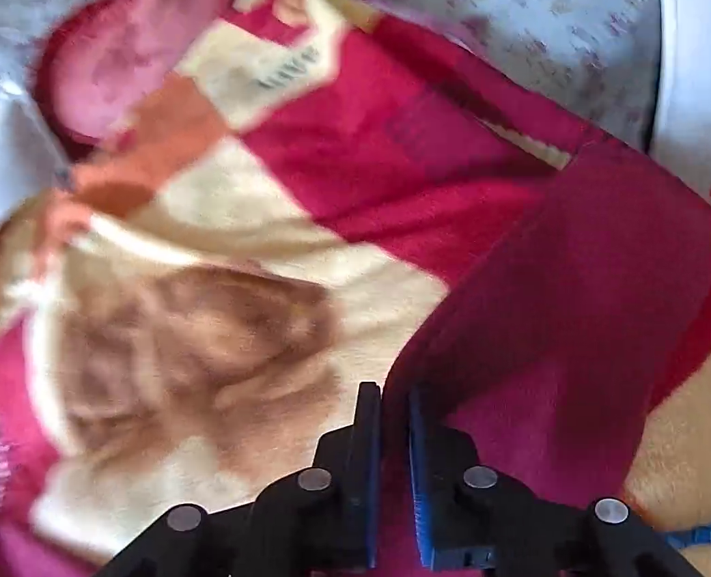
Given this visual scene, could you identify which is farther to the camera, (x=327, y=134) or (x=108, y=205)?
(x=108, y=205)

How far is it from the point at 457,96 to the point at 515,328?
0.570 ft

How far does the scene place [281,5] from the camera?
1.191 feet

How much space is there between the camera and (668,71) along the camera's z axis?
15.9cm

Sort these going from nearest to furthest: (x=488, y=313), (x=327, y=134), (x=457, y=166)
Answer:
(x=488, y=313) → (x=457, y=166) → (x=327, y=134)

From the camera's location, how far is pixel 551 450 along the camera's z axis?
0.112m

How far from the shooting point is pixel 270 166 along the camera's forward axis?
0.256 meters

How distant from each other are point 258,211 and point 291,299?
6.4 cm

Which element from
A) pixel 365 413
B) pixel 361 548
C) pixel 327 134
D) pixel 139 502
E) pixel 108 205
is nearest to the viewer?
pixel 361 548

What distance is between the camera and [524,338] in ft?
0.407

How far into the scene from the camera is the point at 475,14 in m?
0.299

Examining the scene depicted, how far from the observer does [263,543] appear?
0.060 metres

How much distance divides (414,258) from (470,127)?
89 millimetres

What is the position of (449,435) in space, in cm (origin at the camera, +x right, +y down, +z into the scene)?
(2.2, 3.5, 9.3)

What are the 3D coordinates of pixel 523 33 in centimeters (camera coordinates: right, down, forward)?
(13.4, -21.0, 27.8)

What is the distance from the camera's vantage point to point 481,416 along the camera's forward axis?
0.117 meters

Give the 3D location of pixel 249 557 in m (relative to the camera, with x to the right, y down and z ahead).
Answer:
(-0.018, 0.043, 0.057)

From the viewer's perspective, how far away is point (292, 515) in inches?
2.64

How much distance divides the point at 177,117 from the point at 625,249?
349mm

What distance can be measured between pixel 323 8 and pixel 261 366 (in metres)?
0.262

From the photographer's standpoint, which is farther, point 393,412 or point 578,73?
point 578,73

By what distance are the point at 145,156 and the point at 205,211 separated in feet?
0.360

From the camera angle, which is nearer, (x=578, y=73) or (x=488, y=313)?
(x=488, y=313)
